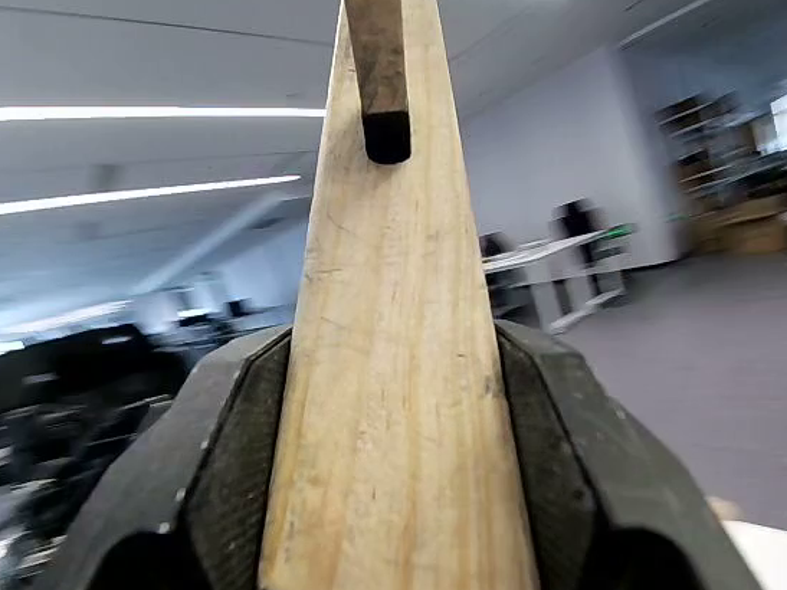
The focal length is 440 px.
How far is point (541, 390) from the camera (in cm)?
6.6
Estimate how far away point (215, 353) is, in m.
0.08
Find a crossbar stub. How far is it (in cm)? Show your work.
Pixel: (371, 22)
Edges: (352, 51), (403, 45)
Span in the image = sqrt((403 - 352)**2 + (51 - 45)**2) = 51 px
Physical span ~ 1.2 cm
Depth = focal length * physical span / span in the image = 440 * 1.2 / 51 = 10.4 cm
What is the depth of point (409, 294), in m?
0.09
